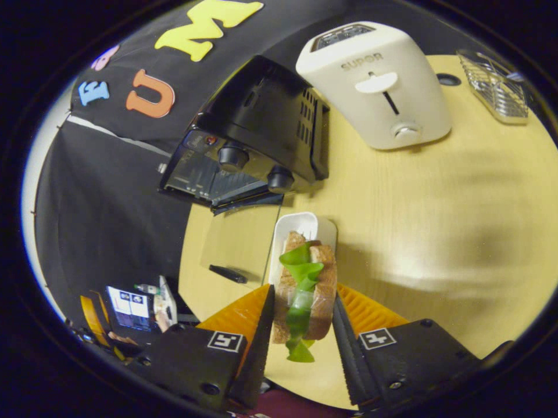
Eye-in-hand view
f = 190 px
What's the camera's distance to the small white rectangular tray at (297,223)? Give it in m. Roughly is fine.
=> 0.22 m
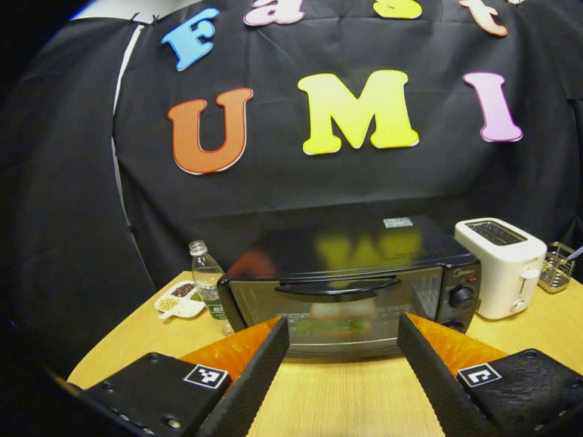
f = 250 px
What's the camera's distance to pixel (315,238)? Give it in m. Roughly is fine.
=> 0.41 m
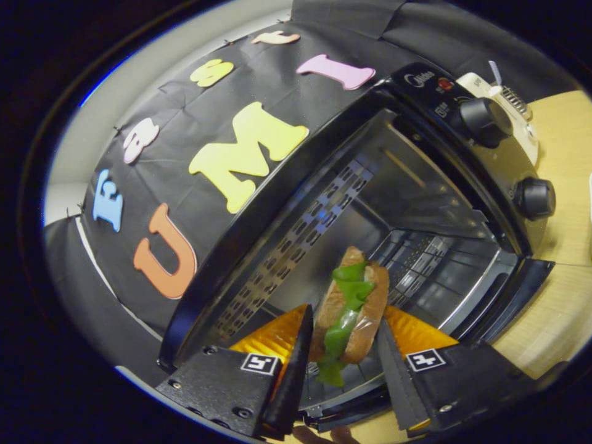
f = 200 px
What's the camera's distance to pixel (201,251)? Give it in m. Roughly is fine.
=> 0.60 m
